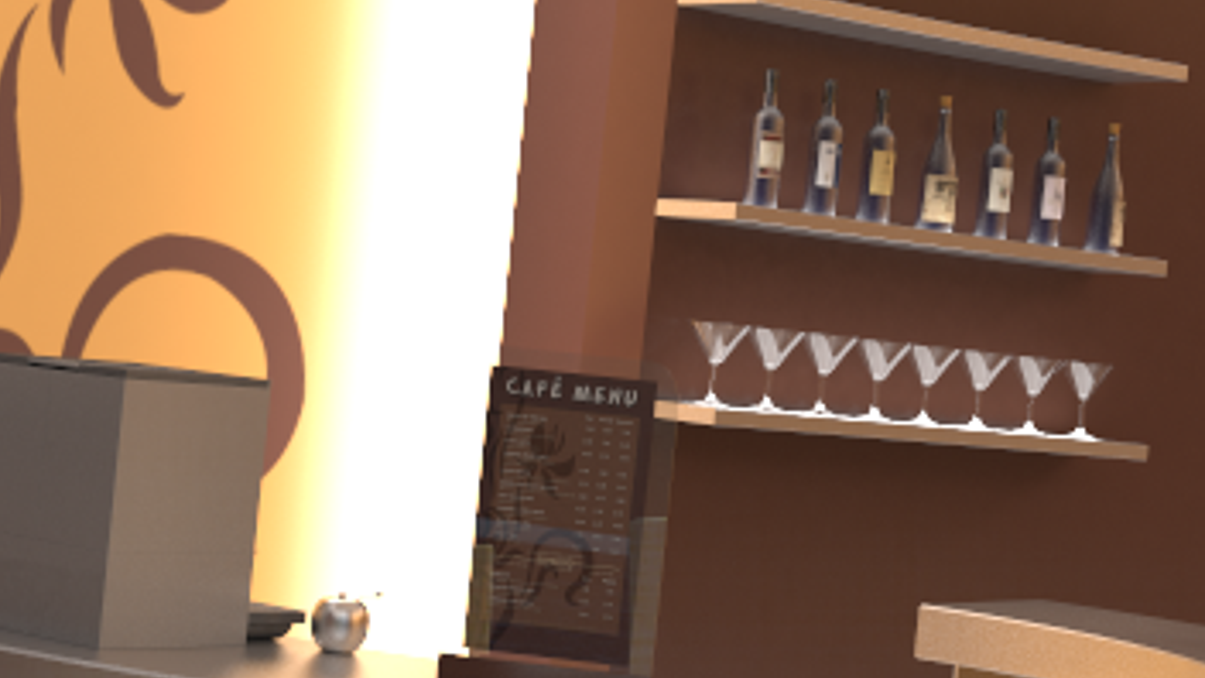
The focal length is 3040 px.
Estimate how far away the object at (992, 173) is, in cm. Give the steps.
Opposite edges: (1004, 111), (989, 239)
True span ≈ 28.8 cm
Span in pixels = √((1004 − 989)² + (239 − 111)²) = 129 px
Depth = focal length × true span / span in pixels = 3040 × 28.8 / 129 = 678.7 cm
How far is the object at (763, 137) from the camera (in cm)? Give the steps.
Opposite edges: (778, 76), (757, 208)
True span ≈ 28.1 cm
Span in pixels = √((778 − 757)² + (208 − 76)²) = 134 px
Depth = focal length × true span / span in pixels = 3040 × 28.1 / 134 = 637.5 cm
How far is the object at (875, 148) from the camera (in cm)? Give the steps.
Opposite edges: (888, 91), (873, 223)
True span ≈ 28.8 cm
Span in pixels = √((888 − 873)² + (223 − 91)²) = 133 px
Depth = focal length × true span / span in pixels = 3040 × 28.8 / 133 = 658.3 cm
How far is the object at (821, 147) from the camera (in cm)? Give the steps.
Opposite edges: (830, 80), (820, 215)
True span ≈ 29.0 cm
Span in pixels = √((830 − 820)² + (215 − 80)²) = 135 px
Depth = focal length × true span / span in pixels = 3040 × 29.0 / 135 = 653.0 cm
